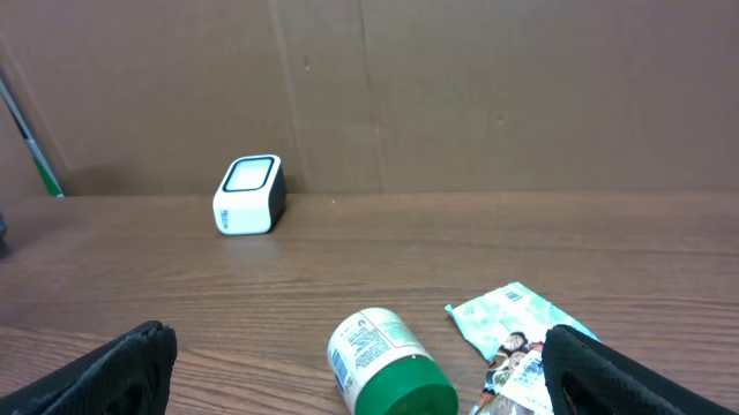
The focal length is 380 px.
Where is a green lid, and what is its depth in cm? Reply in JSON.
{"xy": [409, 390], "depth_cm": 21.8}
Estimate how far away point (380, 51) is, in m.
0.557
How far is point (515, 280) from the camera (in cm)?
39.7
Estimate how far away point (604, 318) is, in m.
0.334
